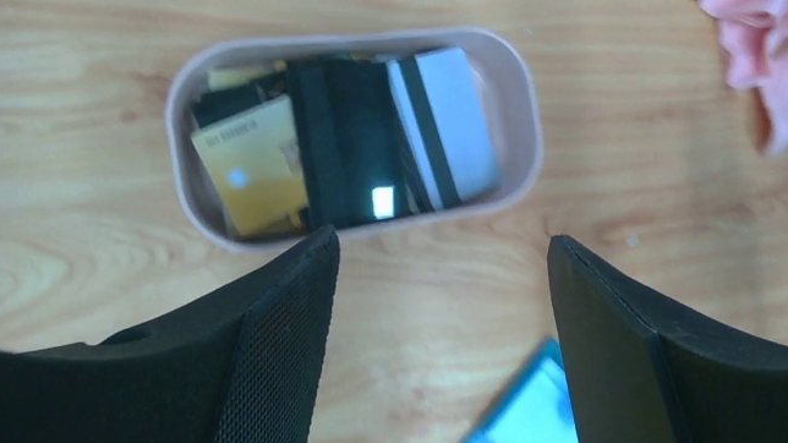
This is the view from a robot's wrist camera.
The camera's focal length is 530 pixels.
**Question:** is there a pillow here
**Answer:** Nope

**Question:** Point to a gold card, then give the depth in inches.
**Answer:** (251, 167), 10.4in

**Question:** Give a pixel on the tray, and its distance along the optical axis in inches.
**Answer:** (526, 130), 12.1in

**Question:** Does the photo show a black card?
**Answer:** Yep

